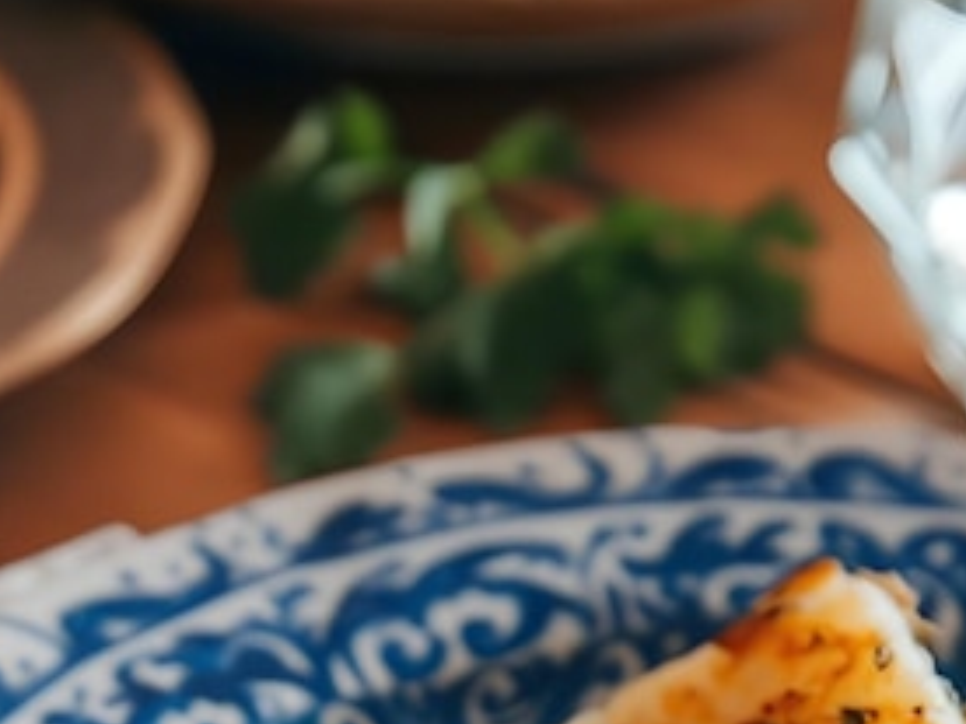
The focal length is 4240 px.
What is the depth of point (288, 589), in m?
0.633
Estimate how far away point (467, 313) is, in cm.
76.3
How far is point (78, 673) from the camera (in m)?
0.612
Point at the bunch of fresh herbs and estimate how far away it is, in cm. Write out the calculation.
Pixel: (502, 285)
Edges: (250, 271), (803, 299)
Apparent size = √((803 − 250)² + (299 − 271)²) = 554 px
Physical size ≈ 10.1 cm
Distance = focal length × physical size / apparent size = 4240 × 10.1 / 554 = 77.3 cm
